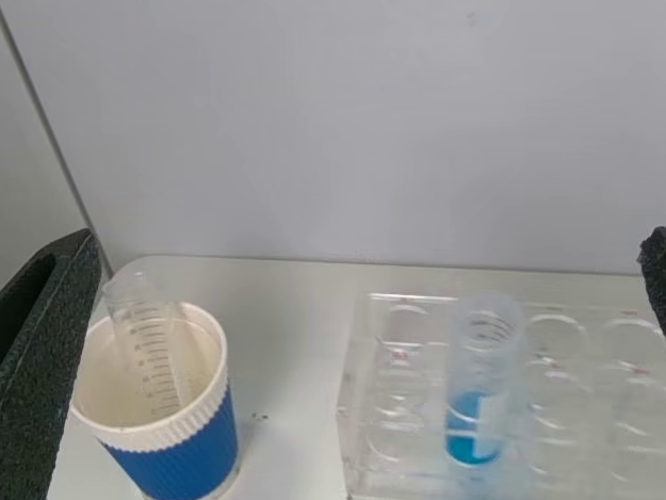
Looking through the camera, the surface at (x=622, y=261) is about 0.47 m away.
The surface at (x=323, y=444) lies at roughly 0.40 m from the camera.
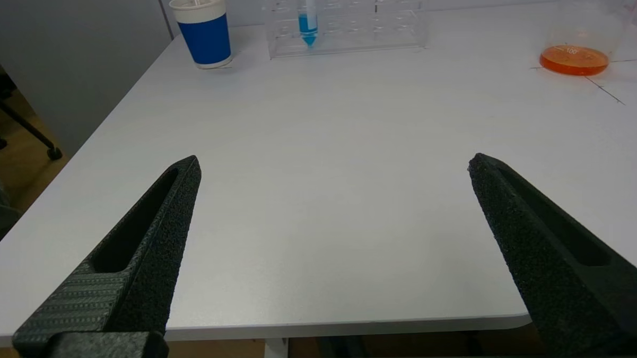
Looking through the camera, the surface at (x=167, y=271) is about 0.09 m away.
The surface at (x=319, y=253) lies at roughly 0.25 m from the camera.
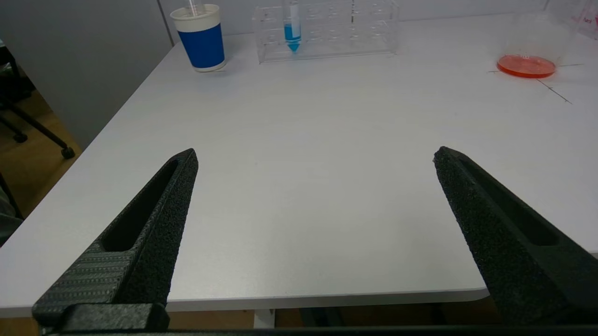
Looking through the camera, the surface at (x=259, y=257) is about 0.24 m away.
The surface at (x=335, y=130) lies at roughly 0.36 m from the camera.
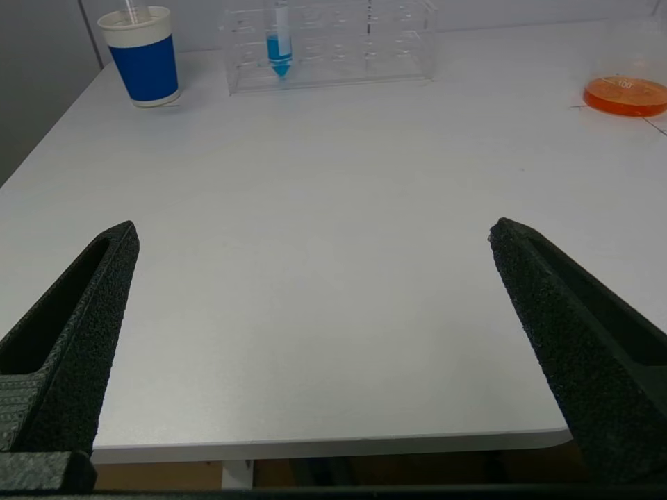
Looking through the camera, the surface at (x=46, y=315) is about 0.08 m away.
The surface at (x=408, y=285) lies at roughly 0.29 m from the camera.
